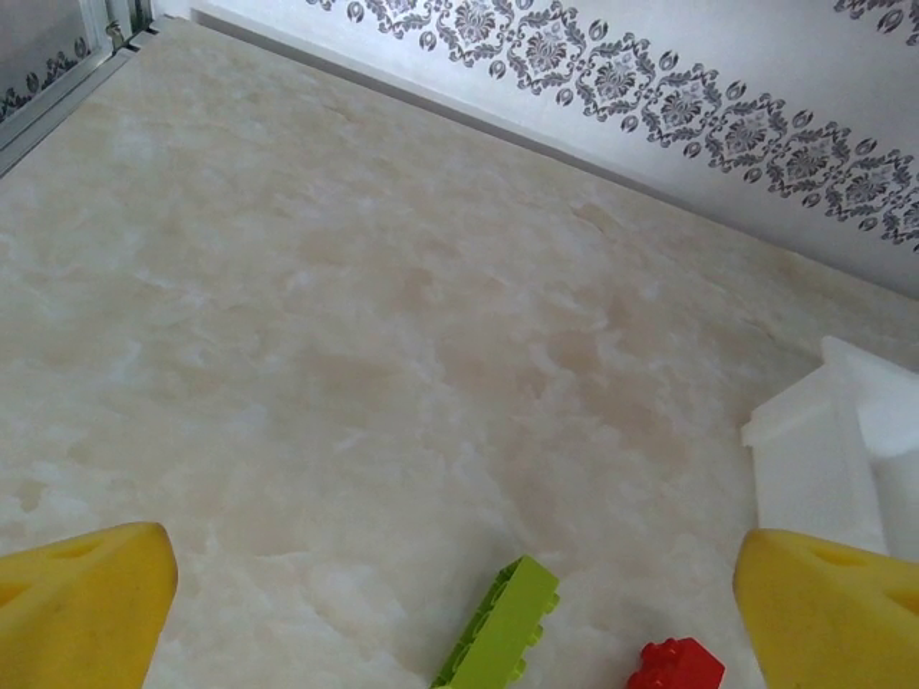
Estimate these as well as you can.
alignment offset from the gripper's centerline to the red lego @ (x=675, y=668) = 9.6cm right; 15.8cm down
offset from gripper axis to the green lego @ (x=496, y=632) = 1.7cm right; 13.1cm down
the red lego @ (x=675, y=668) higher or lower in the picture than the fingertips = lower
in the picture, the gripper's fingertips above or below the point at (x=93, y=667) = above
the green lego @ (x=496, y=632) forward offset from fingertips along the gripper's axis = 8.5cm
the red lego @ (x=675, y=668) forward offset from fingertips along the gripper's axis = 8.8cm
